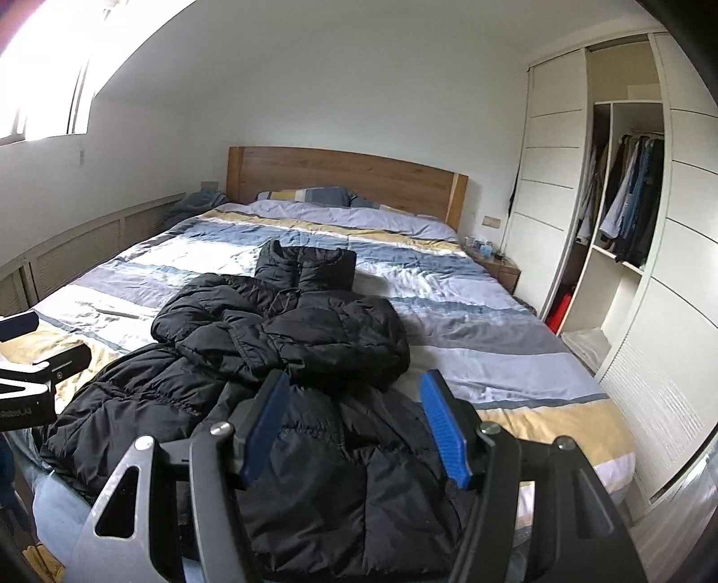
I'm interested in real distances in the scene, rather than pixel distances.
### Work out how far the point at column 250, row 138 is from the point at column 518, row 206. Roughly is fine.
About 2.3 m.

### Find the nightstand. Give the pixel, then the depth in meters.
column 498, row 265, 1.9 m

